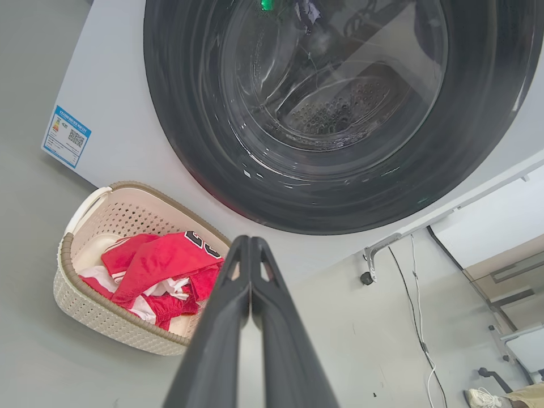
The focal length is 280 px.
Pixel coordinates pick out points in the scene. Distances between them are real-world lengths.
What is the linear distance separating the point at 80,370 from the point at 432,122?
23.57 inches

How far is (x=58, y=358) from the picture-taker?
361 mm

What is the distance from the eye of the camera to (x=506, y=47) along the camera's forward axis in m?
0.302

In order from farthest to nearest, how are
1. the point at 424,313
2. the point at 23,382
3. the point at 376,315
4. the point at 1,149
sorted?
1. the point at 424,313
2. the point at 376,315
3. the point at 1,149
4. the point at 23,382

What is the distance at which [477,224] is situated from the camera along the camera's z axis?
10.282ft

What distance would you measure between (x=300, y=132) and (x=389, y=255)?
5.024ft

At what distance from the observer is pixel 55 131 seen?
0.459 meters

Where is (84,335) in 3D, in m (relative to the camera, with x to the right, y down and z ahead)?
(-0.281, 0.198, 0.398)

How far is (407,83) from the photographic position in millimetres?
385

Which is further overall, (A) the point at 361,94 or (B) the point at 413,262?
(B) the point at 413,262

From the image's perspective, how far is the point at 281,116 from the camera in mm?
447

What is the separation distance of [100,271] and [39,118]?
1.239ft

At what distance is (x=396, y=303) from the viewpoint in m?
1.398

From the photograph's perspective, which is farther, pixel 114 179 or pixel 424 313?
pixel 424 313

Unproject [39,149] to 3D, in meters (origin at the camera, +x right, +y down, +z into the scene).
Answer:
(-0.452, -0.105, 0.503)

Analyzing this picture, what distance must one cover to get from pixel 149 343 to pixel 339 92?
448 mm

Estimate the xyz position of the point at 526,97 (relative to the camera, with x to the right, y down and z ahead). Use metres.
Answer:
(0.318, -0.133, 0.350)

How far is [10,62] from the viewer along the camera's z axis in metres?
0.555

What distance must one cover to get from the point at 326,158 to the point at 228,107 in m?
0.179

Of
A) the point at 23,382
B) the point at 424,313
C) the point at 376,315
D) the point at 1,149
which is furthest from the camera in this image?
the point at 424,313

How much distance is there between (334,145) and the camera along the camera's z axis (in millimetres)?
461

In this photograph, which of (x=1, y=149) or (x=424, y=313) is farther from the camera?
(x=424, y=313)

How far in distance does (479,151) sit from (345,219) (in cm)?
19.2
